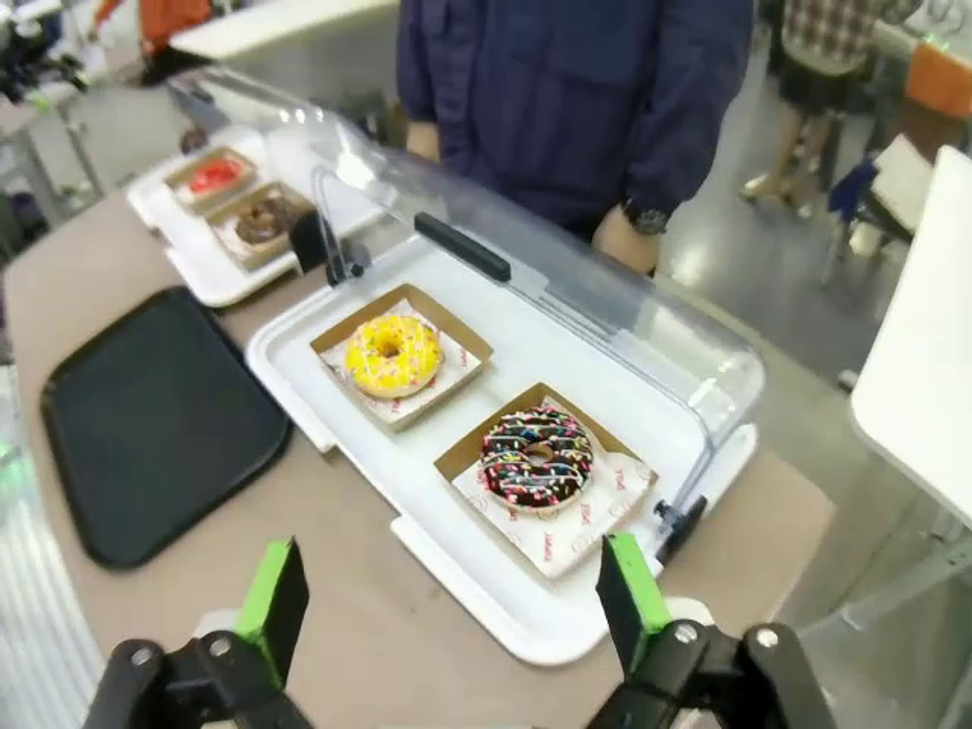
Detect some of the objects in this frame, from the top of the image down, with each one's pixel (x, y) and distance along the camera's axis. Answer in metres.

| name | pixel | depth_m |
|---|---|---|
| red donut | [219, 173] | 0.772 |
| brown cardboard box | [202, 204] | 0.742 |
| brown donut | [266, 219] | 0.687 |
| black wristwatch | [644, 220] | 0.687 |
| brown cardboard box | [251, 257] | 0.641 |
| white tray | [204, 265] | 0.673 |
| yellow donut | [388, 357] | 0.530 |
| clear plastic cover | [699, 363] | 0.328 |
| white table | [912, 398] | 0.510 |
| black tray | [154, 422] | 0.520 |
| chocolate sprinkle donut | [538, 457] | 0.473 |
| brown cardboard box | [453, 462] | 0.461 |
| white tray | [539, 620] | 0.392 |

